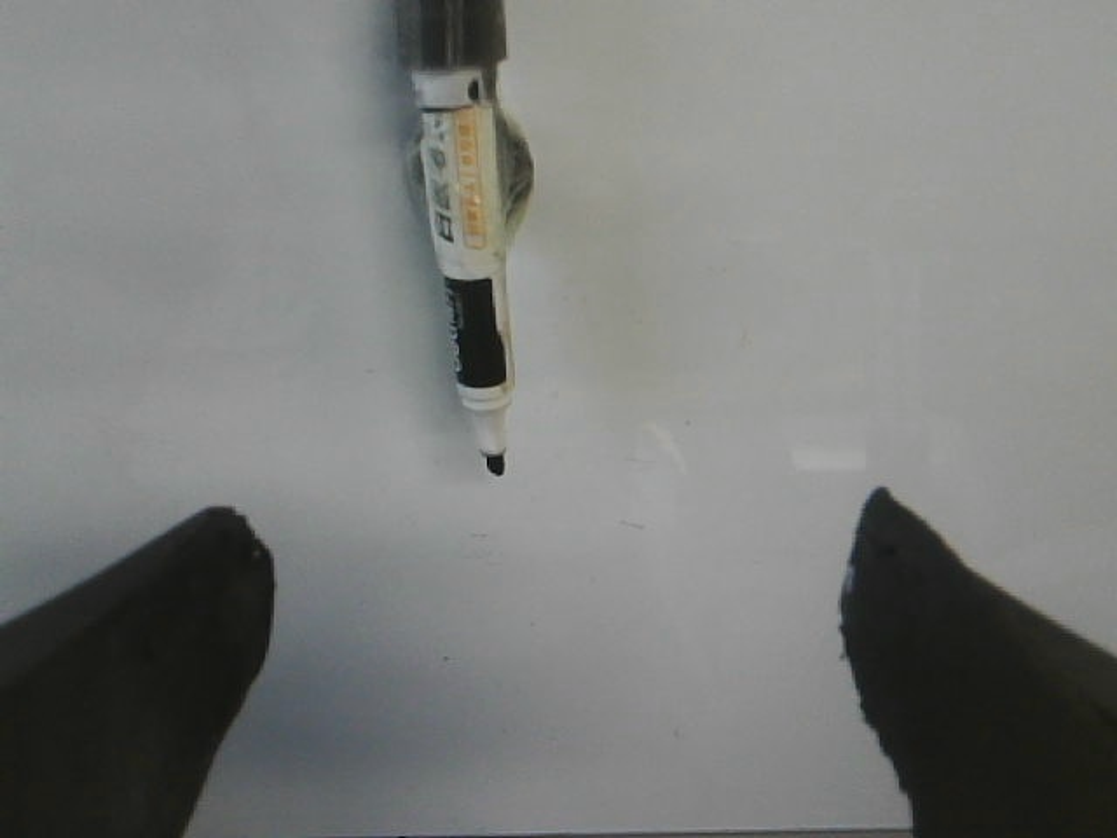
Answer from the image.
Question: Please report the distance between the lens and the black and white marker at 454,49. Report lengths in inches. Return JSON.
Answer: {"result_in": 7.0}

